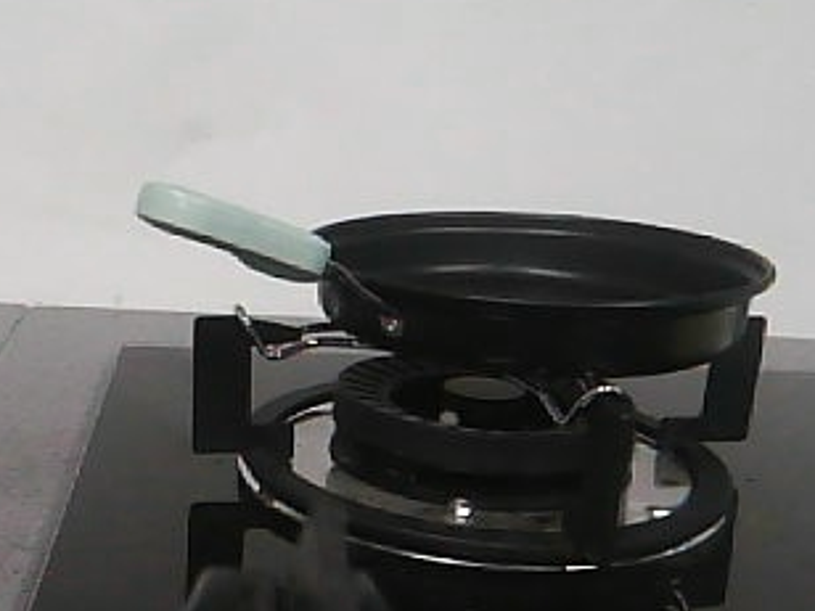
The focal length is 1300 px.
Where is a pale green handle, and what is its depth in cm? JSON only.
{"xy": [276, 247], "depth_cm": 39.3}
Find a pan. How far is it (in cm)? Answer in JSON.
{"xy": [564, 273], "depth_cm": 52.0}
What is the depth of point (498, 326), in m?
0.392
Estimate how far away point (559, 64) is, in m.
0.703
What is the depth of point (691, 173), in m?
0.721
